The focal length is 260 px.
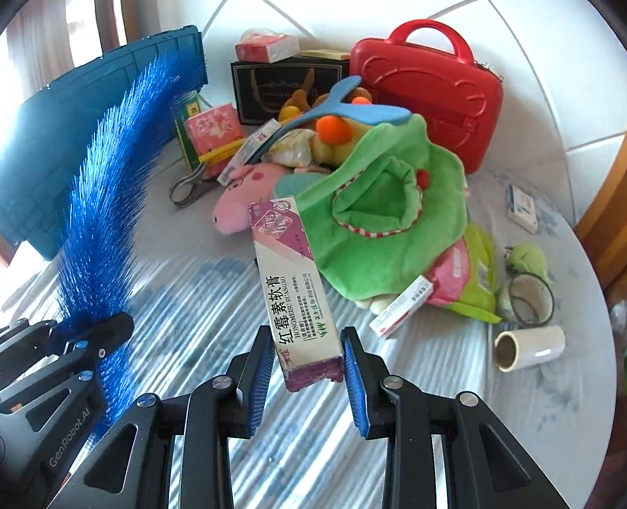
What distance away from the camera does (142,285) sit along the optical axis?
0.936ft

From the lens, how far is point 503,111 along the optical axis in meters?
0.405

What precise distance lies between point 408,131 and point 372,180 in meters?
0.071

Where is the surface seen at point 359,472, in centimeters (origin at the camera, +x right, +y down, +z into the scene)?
(4.2, 19.2, 16.2)

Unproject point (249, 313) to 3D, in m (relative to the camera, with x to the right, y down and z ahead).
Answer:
(-0.069, 0.064, 0.265)

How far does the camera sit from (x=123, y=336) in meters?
0.108

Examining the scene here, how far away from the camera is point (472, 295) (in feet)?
0.770

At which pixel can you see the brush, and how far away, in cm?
(105, 216), 9.7 cm

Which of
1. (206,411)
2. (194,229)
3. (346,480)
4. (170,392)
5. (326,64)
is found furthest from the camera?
(326,64)

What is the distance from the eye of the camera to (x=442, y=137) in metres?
0.393

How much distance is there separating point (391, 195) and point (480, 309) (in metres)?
0.159

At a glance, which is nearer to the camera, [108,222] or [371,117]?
[108,222]

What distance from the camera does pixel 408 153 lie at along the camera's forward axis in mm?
266

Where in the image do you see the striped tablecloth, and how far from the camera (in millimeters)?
(197,299), 275 millimeters

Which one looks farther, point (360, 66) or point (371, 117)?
point (360, 66)

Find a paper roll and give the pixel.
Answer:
(529,349)

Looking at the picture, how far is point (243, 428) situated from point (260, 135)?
32.8 centimetres

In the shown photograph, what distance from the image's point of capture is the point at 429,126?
0.391m

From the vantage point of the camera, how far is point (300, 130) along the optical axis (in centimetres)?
29.5

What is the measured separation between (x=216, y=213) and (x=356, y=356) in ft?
0.883
